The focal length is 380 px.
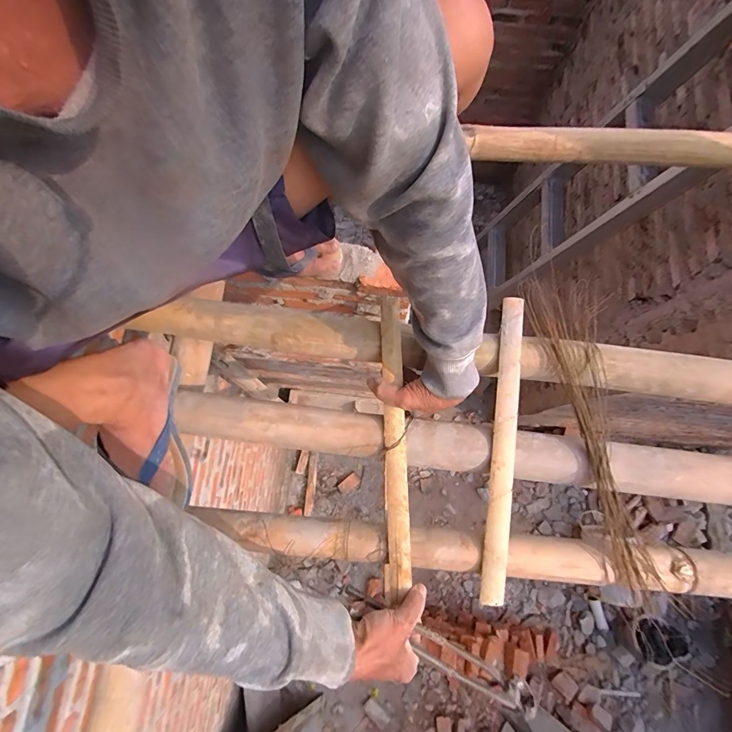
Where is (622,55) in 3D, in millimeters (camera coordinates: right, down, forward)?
(1286, -1556, 1894)

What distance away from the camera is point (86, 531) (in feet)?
0.772

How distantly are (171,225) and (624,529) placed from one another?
0.591 metres

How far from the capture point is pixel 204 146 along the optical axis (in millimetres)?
240

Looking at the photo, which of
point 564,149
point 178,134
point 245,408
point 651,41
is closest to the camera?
point 178,134

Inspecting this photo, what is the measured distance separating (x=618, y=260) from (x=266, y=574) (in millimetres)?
1729

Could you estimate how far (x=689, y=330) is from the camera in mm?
1072

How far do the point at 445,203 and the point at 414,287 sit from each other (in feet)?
0.314

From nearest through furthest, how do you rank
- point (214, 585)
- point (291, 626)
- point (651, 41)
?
point (214, 585), point (291, 626), point (651, 41)

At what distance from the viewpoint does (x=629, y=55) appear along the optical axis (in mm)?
1808

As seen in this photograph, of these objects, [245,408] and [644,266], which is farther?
[644,266]

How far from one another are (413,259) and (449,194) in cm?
6.9

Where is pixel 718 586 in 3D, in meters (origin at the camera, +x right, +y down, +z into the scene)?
(0.437, 0.273, 0.469)

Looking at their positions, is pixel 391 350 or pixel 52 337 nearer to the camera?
pixel 52 337

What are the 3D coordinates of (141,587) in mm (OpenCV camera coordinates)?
(-151, 149, 255)

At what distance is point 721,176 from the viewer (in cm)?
105.3

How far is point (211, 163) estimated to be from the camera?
0.256 metres

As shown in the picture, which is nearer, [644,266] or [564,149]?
[564,149]

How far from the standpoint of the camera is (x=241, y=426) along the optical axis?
0.525 m

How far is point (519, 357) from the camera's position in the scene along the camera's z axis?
1.712 feet

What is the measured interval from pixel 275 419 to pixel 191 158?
1.156 ft

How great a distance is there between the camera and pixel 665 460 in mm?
494
